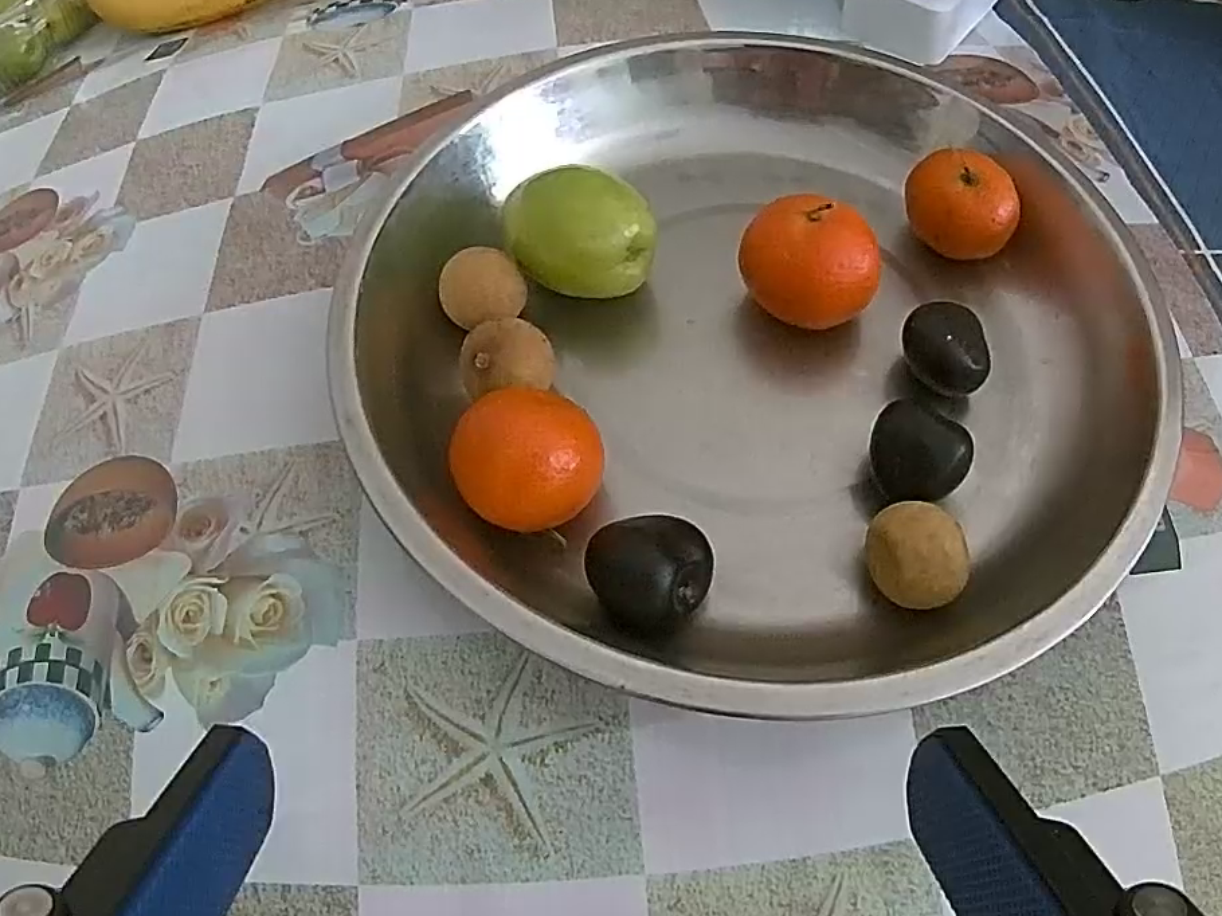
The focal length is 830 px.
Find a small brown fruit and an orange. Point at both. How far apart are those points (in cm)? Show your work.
Small brown fruit: pixel (912, 544), depth ≈ 17.8 cm
Orange: pixel (524, 453), depth ≈ 18.9 cm
Difference across the image ≈ 9.1 cm
Depth difference = 18.9 − 17.8 = 1.1 cm
Total distance = √(difference across the image² + depth difference²) = √(9.1² + 1.1²) = 9.2 cm
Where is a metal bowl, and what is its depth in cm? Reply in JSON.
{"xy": [733, 423], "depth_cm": 22.1}
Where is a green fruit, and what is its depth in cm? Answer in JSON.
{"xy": [576, 223], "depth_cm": 21.8}
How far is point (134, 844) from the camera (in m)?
0.076
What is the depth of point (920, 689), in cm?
15.0
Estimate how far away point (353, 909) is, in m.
0.170
